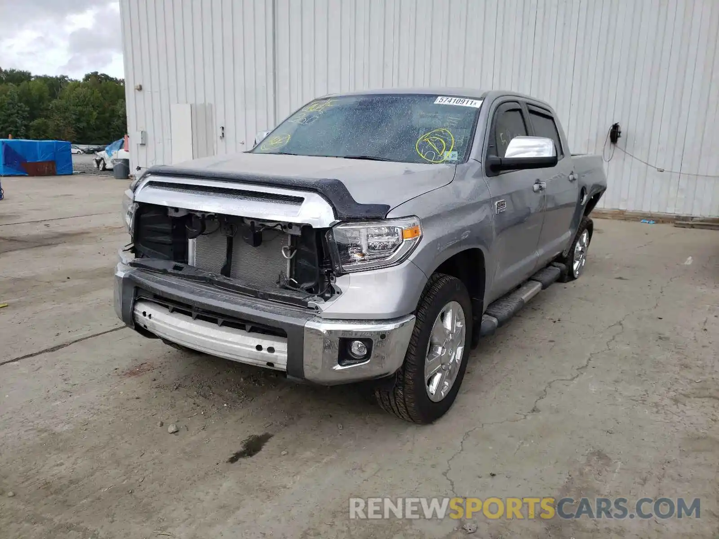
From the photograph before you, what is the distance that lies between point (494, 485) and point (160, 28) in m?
18.5

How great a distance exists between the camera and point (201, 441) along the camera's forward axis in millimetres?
3076

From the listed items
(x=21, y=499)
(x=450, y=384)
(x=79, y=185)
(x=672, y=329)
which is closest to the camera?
(x=21, y=499)

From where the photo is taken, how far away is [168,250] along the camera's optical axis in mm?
3383

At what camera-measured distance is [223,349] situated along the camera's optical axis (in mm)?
2812

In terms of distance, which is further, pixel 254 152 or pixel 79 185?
pixel 79 185

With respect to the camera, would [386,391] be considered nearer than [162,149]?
Yes

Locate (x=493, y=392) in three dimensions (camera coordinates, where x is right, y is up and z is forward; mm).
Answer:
(869, -796, 3723)

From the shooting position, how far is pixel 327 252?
2729mm

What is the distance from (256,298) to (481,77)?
11.4 metres

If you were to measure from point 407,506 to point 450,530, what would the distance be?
0.23m

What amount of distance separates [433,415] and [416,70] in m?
11.7

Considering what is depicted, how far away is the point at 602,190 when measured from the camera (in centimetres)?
680

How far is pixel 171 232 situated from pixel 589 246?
7.29 m

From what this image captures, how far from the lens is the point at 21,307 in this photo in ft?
17.1

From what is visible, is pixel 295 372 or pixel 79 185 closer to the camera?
pixel 295 372

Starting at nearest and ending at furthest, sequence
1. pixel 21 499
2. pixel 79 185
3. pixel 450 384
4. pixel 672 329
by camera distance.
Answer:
pixel 21 499
pixel 450 384
pixel 672 329
pixel 79 185

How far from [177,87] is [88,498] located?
17.2 metres

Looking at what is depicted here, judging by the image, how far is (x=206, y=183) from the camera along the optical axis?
2.98 meters

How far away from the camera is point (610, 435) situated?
3.20 metres

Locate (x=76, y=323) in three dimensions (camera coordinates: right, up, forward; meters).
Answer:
(-2.38, -0.45, 4.84)

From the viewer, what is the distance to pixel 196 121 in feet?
57.2

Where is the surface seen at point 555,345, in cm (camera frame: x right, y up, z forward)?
(157, -61, 459)
